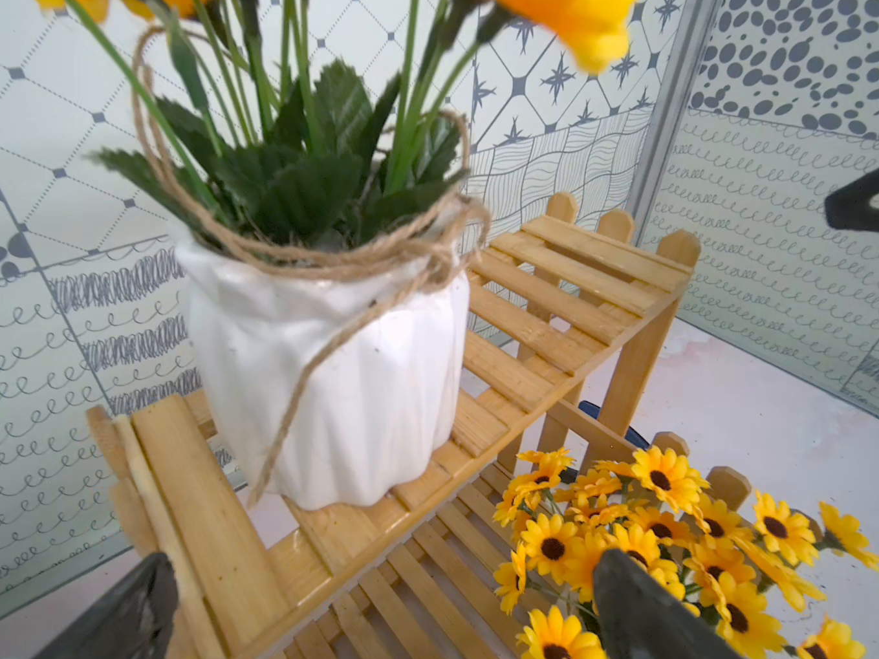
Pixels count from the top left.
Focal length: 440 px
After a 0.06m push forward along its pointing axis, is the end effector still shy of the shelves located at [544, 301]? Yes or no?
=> yes
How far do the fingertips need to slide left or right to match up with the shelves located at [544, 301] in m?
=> right 0.082m
